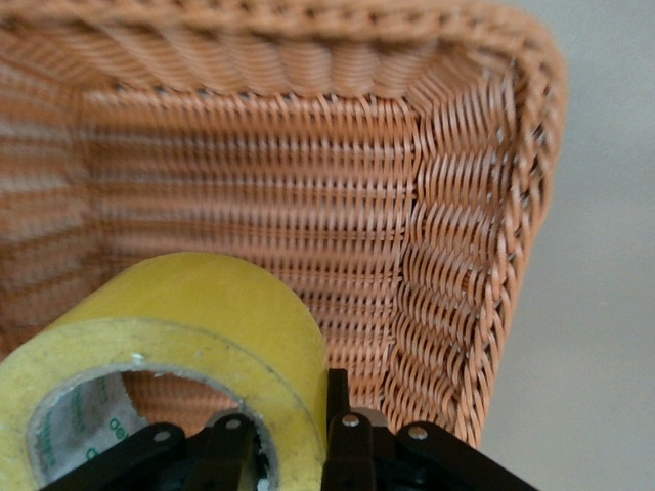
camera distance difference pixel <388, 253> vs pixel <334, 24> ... 90 mm
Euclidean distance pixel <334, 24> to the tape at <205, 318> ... 105 mm
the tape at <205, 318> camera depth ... 108 mm
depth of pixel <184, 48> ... 159 mm
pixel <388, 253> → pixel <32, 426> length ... 169 mm
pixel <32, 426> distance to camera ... 111 mm
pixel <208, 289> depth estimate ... 122 mm
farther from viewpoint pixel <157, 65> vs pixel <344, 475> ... pixel <157, 65>
